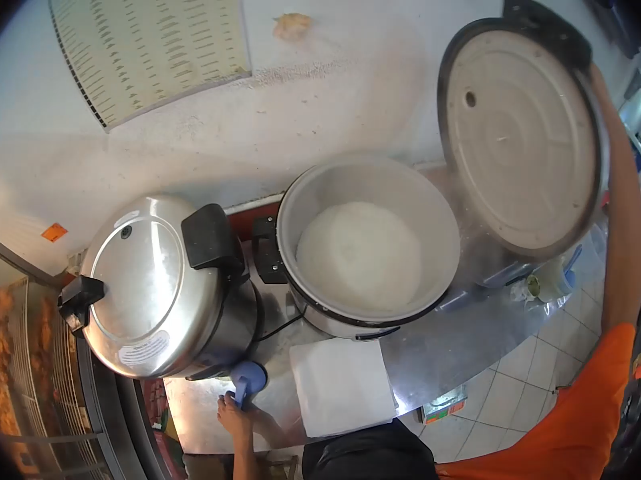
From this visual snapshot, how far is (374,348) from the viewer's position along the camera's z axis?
62.4 cm

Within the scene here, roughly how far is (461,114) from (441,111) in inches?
2.30

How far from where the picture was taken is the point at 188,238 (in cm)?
37.4

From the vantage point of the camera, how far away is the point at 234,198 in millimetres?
608

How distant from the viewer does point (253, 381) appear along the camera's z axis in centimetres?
54.7

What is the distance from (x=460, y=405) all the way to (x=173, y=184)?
5.825 feet

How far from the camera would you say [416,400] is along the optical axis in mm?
554

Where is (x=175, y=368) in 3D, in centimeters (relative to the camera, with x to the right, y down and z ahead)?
(-24.4, 21.6, 31.9)

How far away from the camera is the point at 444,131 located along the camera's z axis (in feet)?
1.423

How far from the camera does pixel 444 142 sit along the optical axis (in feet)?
1.476

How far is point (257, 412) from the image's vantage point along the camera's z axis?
52.5 centimetres

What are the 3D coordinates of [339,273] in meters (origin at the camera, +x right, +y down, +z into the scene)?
(0.043, 0.075, 0.542)

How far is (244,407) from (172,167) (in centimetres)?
60.8

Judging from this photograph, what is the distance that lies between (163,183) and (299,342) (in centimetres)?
53.7

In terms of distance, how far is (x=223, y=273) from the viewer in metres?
0.388

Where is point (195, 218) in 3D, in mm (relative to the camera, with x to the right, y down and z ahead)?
(-215, -37, 386)
